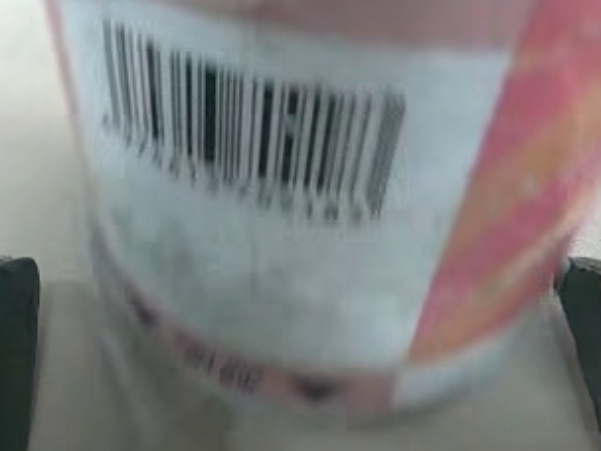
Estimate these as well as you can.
[request] How long would a straight line from the surface at (321,364) to the surface at (513,309) be? Roughly is fine. Say it as you would aloud.
[reply] One inch
[request] How far off is the surface at (321,364) from whoever took this picture? Roughly is fine. Say it as you would aloud.
[reply] Three inches
[request] Can you tell if the surface at (202,372) is closer to the camera than the surface at (408,194)? (Y/N)
[reply] N
[request] What's the depth of the surface at (362,444) in this frame? Roughly is fine. Say it as you would aloud.
[reply] Four inches
[request] Distance from camera to the surface at (513,309): does it exceed 2.3 inches? (Y/N)
[reply] Y
